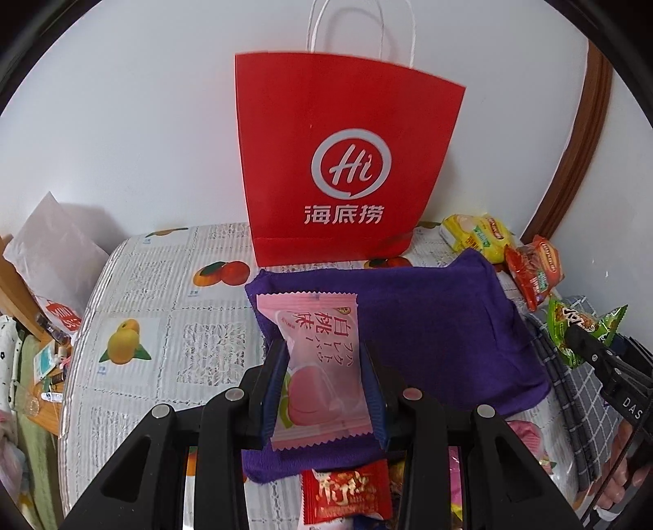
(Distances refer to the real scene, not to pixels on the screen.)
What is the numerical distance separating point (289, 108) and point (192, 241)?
0.902 ft

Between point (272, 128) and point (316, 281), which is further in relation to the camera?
point (316, 281)

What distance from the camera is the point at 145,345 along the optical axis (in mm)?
242

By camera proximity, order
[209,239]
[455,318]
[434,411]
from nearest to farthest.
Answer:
[434,411], [455,318], [209,239]

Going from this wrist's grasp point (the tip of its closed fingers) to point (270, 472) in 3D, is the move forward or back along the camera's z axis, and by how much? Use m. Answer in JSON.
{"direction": "forward", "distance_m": 0.028}

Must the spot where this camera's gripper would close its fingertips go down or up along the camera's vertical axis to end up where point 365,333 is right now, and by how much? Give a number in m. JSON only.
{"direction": "down", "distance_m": 0.022}

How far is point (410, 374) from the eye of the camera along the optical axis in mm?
251

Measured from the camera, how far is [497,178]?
15.48 inches

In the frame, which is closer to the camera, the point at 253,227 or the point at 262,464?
the point at 262,464

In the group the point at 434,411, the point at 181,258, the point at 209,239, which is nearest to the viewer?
the point at 434,411

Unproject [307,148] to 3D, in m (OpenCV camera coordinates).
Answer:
(-0.014, -0.130, 0.217)

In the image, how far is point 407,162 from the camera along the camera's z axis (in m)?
0.238

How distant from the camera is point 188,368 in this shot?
0.769ft

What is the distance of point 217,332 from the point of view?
26.9cm

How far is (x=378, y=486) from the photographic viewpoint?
0.145 m

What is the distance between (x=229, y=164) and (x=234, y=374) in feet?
0.947

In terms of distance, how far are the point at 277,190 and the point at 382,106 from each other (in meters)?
0.139

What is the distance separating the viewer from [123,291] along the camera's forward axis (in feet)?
0.944

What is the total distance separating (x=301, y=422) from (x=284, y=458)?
10.4 cm

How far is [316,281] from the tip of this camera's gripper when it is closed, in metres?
0.166

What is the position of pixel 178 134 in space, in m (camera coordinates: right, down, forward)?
(-0.203, -0.211, 0.268)

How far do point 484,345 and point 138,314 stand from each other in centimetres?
46.1

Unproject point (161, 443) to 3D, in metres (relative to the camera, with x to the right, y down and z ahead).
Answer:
(-0.044, 0.044, 0.048)

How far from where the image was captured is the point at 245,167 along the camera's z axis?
22.5cm

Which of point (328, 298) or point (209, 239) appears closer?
point (328, 298)

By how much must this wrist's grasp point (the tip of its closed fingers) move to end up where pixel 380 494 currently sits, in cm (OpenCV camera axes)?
(4.6, 12.9, 0.9)

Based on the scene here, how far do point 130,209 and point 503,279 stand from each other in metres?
0.684
